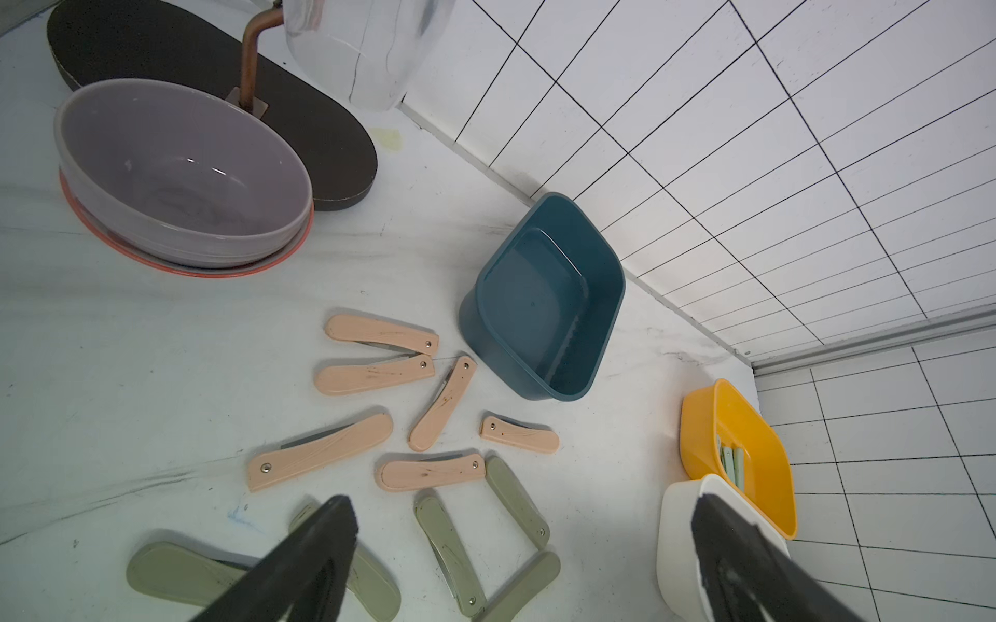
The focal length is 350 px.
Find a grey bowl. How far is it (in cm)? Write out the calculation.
Pixel: (178, 169)
Edges: (140, 248), (215, 97)
Size in pixels = √((215 − 140)² + (248 − 97)²) = 169 px
Real size ≈ 10.7 cm
Distance = focal length × real size ÷ size in pixels = 350 × 10.7 ÷ 169 = 22.2 cm
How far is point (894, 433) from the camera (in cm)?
64.9
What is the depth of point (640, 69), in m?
0.390
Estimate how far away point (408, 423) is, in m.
0.311
